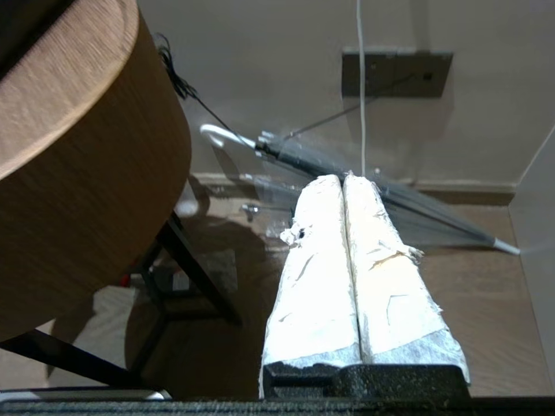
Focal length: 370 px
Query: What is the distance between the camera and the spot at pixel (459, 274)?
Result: Somewhere near 78.1 cm.
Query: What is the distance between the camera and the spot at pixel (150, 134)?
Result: Somewhere near 35.5 cm.
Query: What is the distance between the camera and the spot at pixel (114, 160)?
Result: Somewhere near 31.8 cm.
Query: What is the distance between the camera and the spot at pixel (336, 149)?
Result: Somewhere near 78.3 cm.
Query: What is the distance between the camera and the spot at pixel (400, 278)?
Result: Somewhere near 7.9 cm.
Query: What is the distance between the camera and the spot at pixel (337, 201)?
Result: Somewhere near 10.2 cm.
